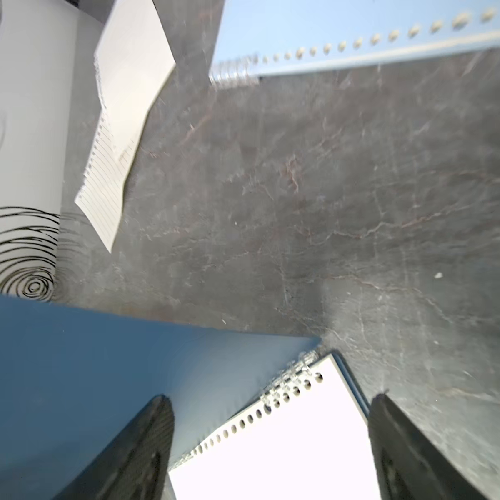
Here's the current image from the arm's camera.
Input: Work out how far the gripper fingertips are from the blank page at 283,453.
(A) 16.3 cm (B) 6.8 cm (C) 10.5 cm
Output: C
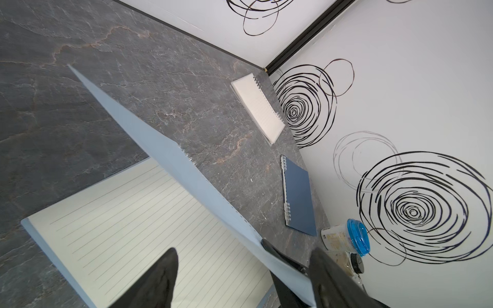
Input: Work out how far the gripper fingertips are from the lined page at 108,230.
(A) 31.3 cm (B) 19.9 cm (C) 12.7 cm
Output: B
